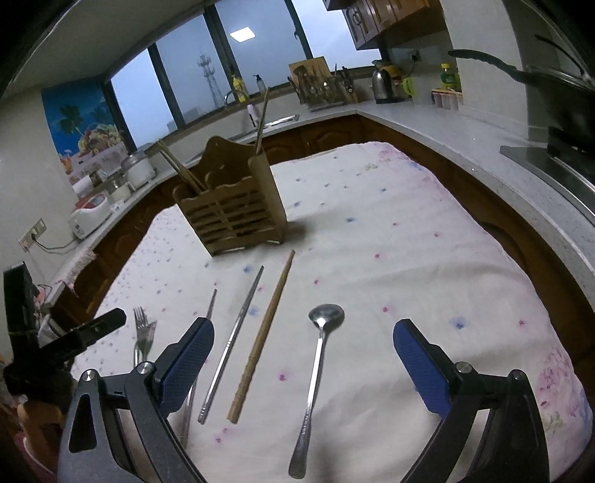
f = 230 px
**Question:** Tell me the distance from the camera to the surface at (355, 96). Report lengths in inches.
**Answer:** Depth: 49.1 inches.

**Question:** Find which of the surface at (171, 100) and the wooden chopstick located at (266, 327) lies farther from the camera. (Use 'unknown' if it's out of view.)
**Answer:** My answer is the surface at (171, 100).

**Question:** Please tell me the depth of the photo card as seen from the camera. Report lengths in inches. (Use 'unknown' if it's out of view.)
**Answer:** unknown

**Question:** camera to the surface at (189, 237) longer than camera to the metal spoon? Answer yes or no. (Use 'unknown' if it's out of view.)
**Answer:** yes

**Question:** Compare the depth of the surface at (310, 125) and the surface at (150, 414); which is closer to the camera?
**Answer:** The surface at (150, 414), I think.

